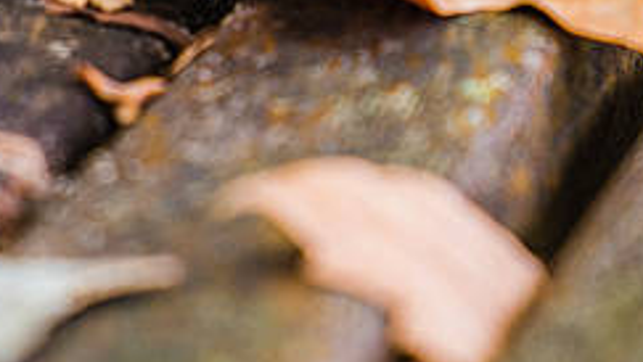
Input: Please verify whether the lens is less than 5.4 inches from the point at (477, 313).
Output: no
Input: What distance is the small leaf fragment at (400, 252) from the camera at (inches)? Reply in plain English.
Output: The range from the camera to the small leaf fragment at (400, 252) is 7.5 inches.
Input: the depth at the point at (218, 159) (inches)? Reply in plain English.
Output: The camera depth at the point at (218, 159) is 8.1 inches.
